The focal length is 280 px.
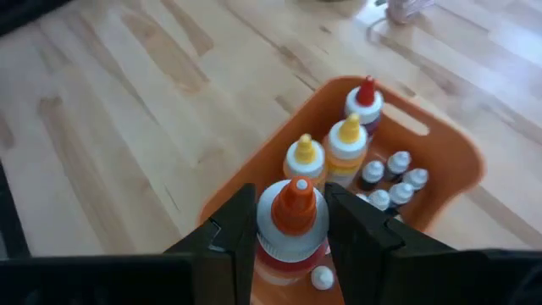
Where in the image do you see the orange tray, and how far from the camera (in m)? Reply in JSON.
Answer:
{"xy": [440, 152], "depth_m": 0.232}

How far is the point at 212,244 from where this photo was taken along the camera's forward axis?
0.203 ft

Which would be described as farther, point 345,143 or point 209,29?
point 209,29

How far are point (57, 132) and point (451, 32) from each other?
53.8 centimetres

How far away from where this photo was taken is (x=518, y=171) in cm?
27.4

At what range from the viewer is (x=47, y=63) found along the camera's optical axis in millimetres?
421

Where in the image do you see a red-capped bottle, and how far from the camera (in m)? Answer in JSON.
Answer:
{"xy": [365, 100], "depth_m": 0.210}

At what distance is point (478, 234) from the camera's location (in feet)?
0.832

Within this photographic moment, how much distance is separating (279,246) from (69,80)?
1.462 feet

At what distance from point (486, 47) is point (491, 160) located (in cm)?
16.0

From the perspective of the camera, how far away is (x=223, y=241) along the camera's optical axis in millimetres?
63

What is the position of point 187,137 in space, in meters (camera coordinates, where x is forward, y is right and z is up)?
(0.334, -0.100, 0.017)

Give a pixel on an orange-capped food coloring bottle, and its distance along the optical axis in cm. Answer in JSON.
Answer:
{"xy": [291, 222], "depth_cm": 9.1}

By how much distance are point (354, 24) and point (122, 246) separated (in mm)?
403

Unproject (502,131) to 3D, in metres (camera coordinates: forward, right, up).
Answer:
(0.294, 0.251, 0.021)

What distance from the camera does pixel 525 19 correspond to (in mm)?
357

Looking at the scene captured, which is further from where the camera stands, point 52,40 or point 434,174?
point 52,40

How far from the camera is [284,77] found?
1.176ft

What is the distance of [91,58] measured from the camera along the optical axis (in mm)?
414

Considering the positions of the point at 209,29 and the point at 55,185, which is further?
the point at 209,29
